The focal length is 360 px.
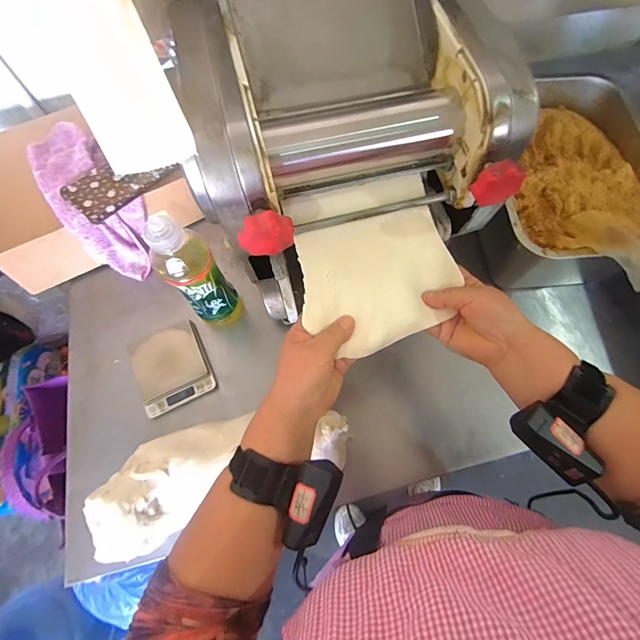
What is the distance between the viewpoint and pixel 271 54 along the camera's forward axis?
1.144 ft

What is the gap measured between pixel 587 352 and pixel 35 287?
0.910m

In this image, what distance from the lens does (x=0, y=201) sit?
61.8 cm

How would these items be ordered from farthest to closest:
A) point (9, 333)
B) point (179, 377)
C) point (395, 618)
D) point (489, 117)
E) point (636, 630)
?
point (9, 333)
point (179, 377)
point (489, 117)
point (395, 618)
point (636, 630)

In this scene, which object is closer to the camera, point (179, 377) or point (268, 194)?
point (268, 194)

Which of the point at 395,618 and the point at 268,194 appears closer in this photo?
the point at 395,618

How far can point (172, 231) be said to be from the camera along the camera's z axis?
426mm

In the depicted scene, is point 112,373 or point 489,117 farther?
point 112,373

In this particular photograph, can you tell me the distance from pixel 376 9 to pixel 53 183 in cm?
53.8

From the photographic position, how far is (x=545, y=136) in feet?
1.898

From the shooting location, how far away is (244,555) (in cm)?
30.5

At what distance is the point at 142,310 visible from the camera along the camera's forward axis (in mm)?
649

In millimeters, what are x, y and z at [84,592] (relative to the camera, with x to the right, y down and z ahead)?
(-505, 591, 834)

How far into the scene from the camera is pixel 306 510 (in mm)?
301

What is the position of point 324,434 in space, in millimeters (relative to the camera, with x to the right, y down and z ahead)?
(8, 147, 471)

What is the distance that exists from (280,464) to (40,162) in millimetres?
647

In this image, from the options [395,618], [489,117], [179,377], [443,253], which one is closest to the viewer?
[395,618]

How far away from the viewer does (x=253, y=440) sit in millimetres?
327

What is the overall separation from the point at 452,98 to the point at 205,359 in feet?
1.565

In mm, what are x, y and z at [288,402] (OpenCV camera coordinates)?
(-26, 74, 330)

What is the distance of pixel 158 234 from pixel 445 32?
0.348m

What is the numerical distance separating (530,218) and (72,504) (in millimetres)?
768

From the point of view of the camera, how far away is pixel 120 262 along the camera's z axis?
0.635 m
